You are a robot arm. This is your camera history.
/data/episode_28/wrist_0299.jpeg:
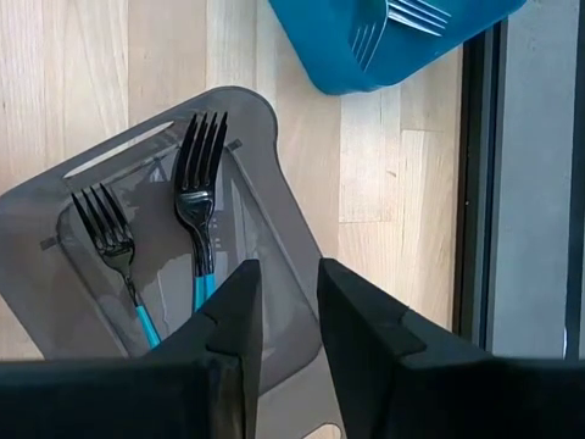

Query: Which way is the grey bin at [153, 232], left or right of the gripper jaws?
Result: Should be left.
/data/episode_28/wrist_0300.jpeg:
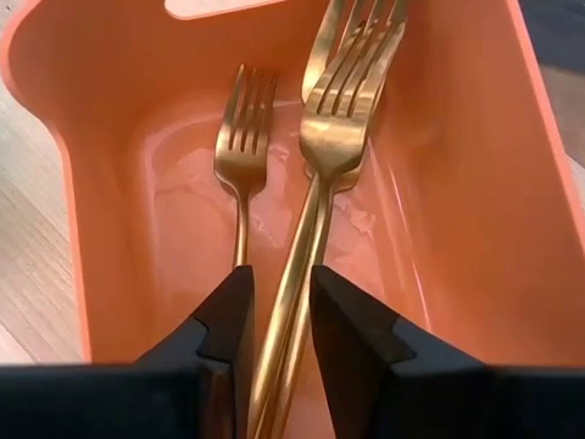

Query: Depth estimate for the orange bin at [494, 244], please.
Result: Maybe 12.4 centimeters.
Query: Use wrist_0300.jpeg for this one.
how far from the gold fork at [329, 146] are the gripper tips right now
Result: Around 4.9 centimeters, I'd say.
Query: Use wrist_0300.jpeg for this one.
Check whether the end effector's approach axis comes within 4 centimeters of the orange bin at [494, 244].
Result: no
